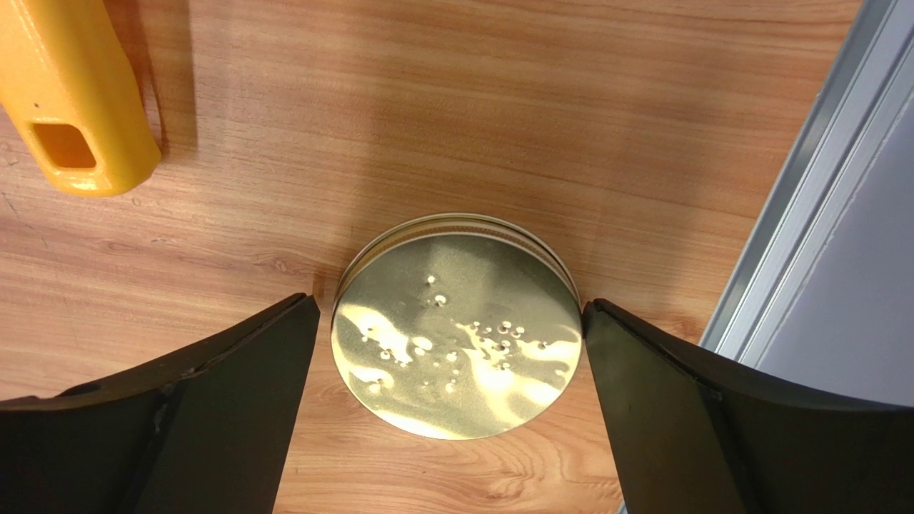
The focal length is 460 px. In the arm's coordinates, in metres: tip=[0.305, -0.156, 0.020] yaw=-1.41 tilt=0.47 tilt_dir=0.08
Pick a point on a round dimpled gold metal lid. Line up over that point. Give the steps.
Round dimpled gold metal lid: pixel (455, 336)
Spot straight below the gripper: (449, 308)
Gap right in the image ≈ 0.001 m
Gap up in the image ≈ -0.005 m
Image right, in the arm's axes = (cos(yaw), sin(yaw)) = (cos(-1.41), sin(-1.41)) = (0.160, -0.987)
Image up, in the arm's axes = (-sin(yaw), cos(yaw)) = (0.987, 0.160)
Move = gap right · image right + gap up · image up = 0.001 · (0.160, -0.987) + (-0.005) · (0.987, 0.160) = (-0.005, -0.002) m
Target = tip + move = (0.305, -0.156) + (-0.005, -0.002) = (0.300, -0.158) m
Distance to move = √((-0.005)² + (-0.002)²) = 0.005 m
Already lined up (within 0.02 m)? 0.005 < 0.02, so yes
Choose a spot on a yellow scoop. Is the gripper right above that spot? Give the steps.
Yellow scoop: pixel (71, 101)
Spot straight below the gripper: (449, 308)
Gap right in the image ≈ -0.085 m
Gap up in the image ≈ 0.068 m
Image right, in the arm's axes = (cos(yaw), sin(yaw)) = (cos(-1.41), sin(-1.41)) = (0.160, -0.987)
Image up, in the arm's axes = (-sin(yaw), cos(yaw)) = (0.987, 0.160)
Move = gap right · image right + gap up · image up = -0.085 · (0.160, -0.987) + 0.068 · (0.987, 0.160) = (0.054, 0.095) m
Target = tip + move = (0.305, -0.156) + (0.054, 0.095) = (0.359, -0.061) m
Distance to move = √(0.054² + 0.095²) = 0.109 m
Lined up (within 0.02 m)? 0.109 ≥ 0.02, so no
